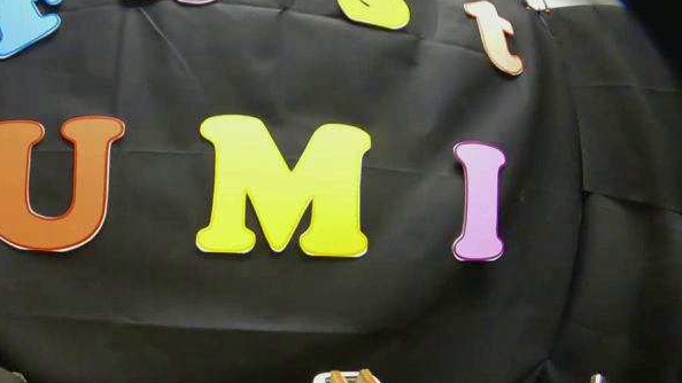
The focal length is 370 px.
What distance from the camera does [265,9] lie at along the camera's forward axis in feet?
2.329

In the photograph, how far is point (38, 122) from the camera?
514 millimetres

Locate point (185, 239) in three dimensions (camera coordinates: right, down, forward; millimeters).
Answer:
(-284, 98, 623)

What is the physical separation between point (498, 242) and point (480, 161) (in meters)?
0.208

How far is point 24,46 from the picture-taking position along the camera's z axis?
0.503 meters

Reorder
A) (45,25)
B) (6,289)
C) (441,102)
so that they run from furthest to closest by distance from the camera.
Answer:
1. (441,102)
2. (45,25)
3. (6,289)

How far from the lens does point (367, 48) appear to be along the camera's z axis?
78.3cm

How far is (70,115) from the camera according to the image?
547 mm

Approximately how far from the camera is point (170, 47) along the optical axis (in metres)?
0.632

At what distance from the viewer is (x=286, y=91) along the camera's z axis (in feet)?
2.358

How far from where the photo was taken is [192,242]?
62.8 cm

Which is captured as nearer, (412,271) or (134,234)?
(134,234)

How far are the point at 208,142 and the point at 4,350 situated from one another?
660 mm

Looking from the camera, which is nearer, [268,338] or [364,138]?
[268,338]

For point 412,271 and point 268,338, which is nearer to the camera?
point 268,338

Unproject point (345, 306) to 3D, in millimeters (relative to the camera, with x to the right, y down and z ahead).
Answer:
(19, 261, 725)

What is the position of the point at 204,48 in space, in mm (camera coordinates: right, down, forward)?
(-238, -337, 659)

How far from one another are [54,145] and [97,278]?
1.020 ft

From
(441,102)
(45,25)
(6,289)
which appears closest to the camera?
(6,289)

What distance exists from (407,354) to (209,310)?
0.457 meters

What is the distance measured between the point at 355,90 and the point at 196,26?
0.355 metres

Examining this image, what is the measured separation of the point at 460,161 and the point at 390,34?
14.04 inches

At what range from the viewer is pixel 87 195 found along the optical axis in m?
0.552
